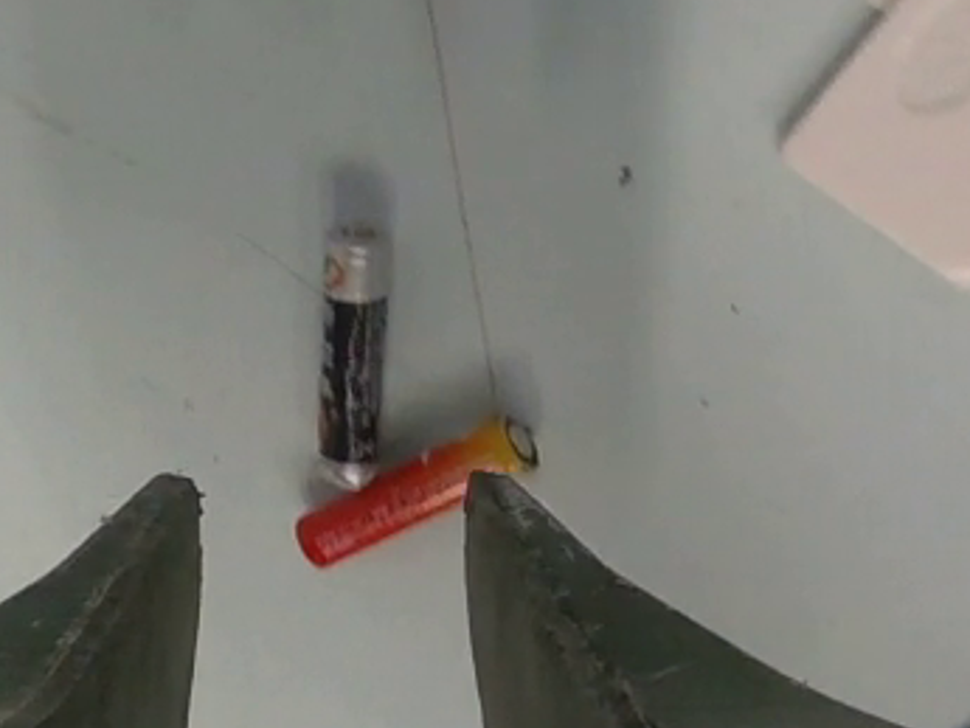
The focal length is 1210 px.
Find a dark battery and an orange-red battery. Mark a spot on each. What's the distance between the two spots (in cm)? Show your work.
Dark battery: at (355, 245), depth ~ 18.8 cm
Orange-red battery: at (420, 487), depth ~ 19.4 cm
Difference in the image plane ~ 3.9 cm
Depth difference = 19.4 - 18.8 = 0.6 cm
Distance = sqrt(difference in the image plane**2 + depth difference**2) = sqrt(3.9**2 + 0.6**2) = 3.9 cm
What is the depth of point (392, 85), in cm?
17.8
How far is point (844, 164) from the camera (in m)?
0.161
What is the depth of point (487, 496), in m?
0.135
